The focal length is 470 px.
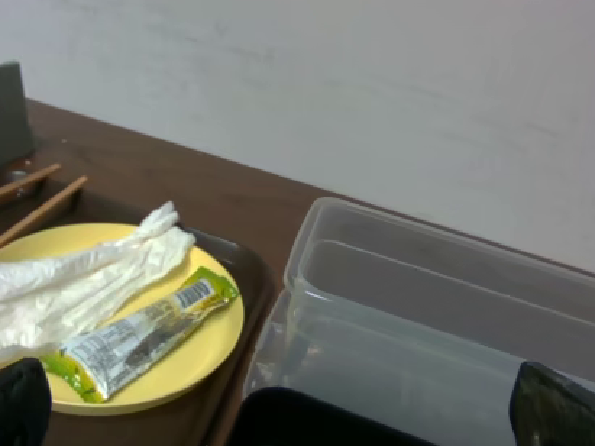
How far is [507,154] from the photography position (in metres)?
0.567

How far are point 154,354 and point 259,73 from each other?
15.36 inches

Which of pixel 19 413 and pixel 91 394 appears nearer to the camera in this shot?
pixel 19 413

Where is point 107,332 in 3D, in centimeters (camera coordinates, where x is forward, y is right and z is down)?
(28.4, -11.8, 6.8)

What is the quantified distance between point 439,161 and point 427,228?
0.857ft

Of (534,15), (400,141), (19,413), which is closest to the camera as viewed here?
(19,413)

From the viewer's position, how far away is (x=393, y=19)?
0.526m

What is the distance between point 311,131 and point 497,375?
15.97 inches

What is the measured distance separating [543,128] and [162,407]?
50.0 cm

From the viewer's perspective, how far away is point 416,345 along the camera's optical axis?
0.252 m

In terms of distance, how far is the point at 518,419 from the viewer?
0.309 ft

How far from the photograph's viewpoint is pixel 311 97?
0.578 metres

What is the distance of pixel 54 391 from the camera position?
260 millimetres

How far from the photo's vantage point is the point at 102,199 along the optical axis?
445 mm

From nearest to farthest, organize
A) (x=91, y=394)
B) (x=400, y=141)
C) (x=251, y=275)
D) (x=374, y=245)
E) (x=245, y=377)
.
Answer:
1. (x=91, y=394)
2. (x=245, y=377)
3. (x=374, y=245)
4. (x=251, y=275)
5. (x=400, y=141)

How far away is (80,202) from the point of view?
0.438 meters

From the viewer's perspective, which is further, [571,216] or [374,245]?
[571,216]

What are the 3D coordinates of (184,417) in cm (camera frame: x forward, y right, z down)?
(27.4, -6.7, 11.6)

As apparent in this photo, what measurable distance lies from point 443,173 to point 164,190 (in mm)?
337

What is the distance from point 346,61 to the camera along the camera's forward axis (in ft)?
1.815

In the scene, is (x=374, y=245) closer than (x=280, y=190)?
Yes

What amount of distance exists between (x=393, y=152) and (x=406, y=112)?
5.1cm

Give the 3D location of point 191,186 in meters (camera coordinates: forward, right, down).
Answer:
(0.540, -0.123, -0.043)
